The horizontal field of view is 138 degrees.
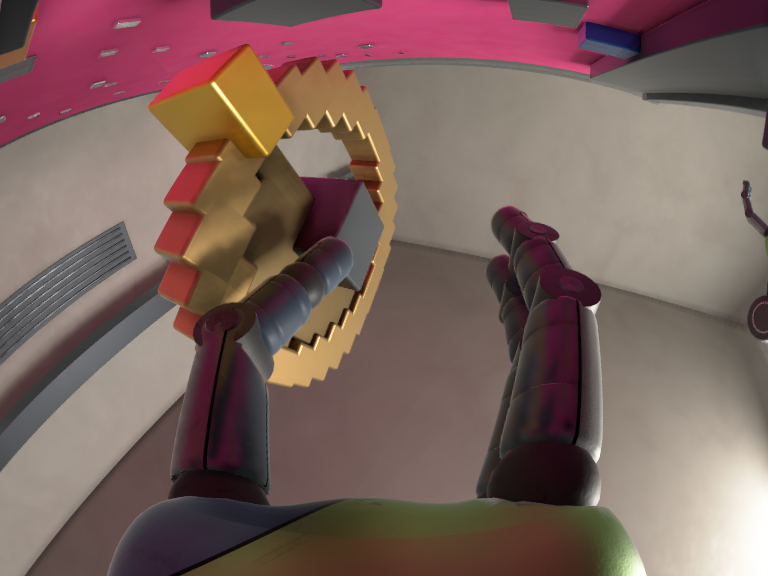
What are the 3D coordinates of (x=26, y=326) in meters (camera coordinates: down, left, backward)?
(0.101, 0.940, -0.448)

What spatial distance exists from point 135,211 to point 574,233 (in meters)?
1.987

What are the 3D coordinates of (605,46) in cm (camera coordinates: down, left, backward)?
(-24.5, -22.4, -20.0)

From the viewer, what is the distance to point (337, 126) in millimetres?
157

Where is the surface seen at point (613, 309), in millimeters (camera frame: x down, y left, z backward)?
(116, -1237, -1407)

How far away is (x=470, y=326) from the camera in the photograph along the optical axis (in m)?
1.364

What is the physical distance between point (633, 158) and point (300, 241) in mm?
1784

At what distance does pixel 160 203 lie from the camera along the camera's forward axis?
0.825 meters

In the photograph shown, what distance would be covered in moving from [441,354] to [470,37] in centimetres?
108.3

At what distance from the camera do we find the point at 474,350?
1242 millimetres

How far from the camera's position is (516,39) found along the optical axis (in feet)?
1.114

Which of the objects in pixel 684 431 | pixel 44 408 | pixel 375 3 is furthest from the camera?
pixel 684 431

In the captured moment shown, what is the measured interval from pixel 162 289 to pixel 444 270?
5.618 feet

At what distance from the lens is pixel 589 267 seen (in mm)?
1594

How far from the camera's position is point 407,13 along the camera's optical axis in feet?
0.867

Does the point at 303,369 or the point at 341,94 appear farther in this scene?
the point at 303,369

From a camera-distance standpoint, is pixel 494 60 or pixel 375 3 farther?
pixel 494 60

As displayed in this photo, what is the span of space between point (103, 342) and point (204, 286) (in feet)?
2.773

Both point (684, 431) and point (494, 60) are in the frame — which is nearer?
point (494, 60)

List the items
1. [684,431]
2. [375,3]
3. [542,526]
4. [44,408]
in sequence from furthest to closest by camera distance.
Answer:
[684,431]
[44,408]
[375,3]
[542,526]

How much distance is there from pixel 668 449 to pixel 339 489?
1.171 m

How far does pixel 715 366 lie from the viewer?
96.6 centimetres

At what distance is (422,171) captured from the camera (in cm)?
174.7
